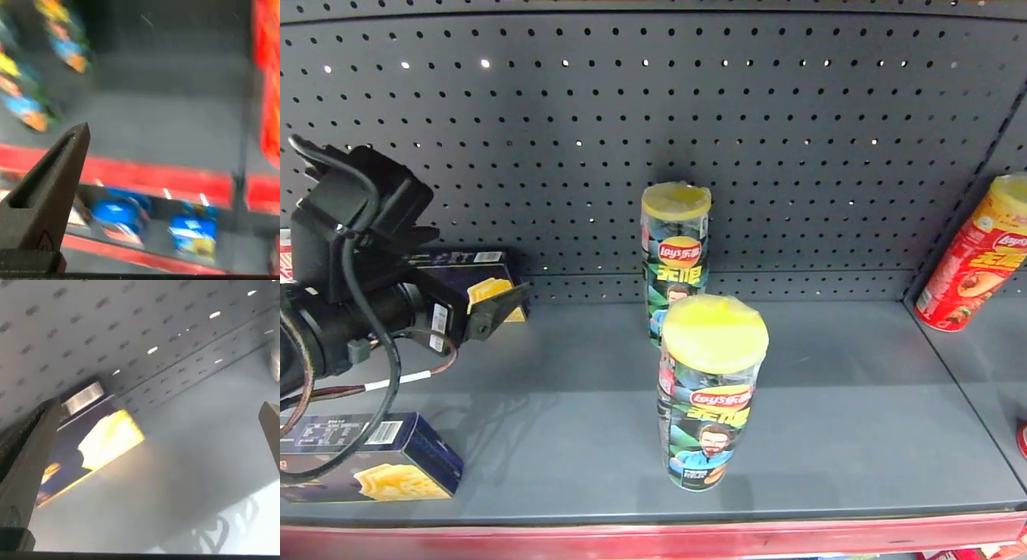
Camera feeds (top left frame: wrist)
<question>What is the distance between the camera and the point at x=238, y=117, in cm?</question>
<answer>It's roughly 35.9 cm from the lens.</answer>
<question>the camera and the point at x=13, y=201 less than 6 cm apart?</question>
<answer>no</answer>
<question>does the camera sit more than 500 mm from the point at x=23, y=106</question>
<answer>no</answer>
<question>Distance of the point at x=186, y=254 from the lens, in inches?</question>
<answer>Depth: 23.1 in.</answer>
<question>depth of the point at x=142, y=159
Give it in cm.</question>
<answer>Close to 34.9 cm.</answer>
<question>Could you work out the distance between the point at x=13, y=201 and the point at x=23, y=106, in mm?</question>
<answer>Best guess: 347 mm.</answer>
